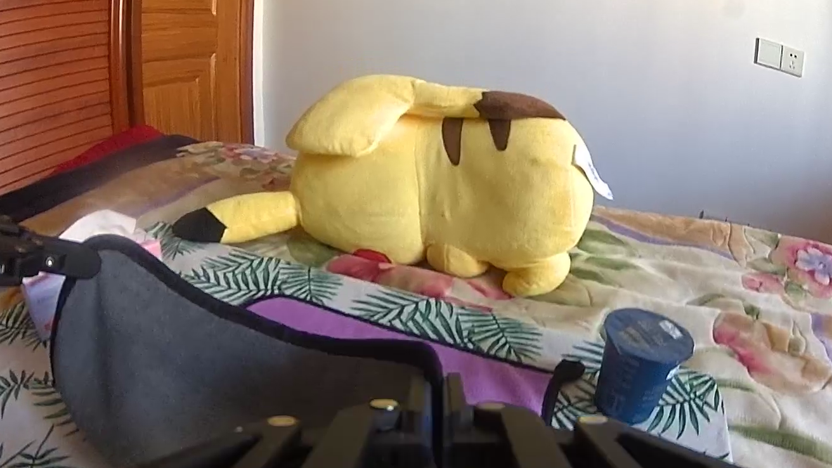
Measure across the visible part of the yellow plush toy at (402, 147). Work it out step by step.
True size: about 21.3 cm
Opposite edges: (384, 254), (414, 78)
Size in pixels = sqrt((414 - 384)^2 + (254 - 78)^2) = 179 px
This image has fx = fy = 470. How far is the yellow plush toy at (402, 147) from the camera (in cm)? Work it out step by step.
Depth = focal length * true size / size in pixels = 470 * 21.3 / 179 = 55.9 cm
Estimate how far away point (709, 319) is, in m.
0.475
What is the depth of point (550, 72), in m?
1.346
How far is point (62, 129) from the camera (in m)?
0.646
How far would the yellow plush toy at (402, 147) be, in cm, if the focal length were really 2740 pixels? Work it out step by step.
Depth = focal length * true size / size in pixels = 2740 * 21.3 / 179 = 326.0 cm
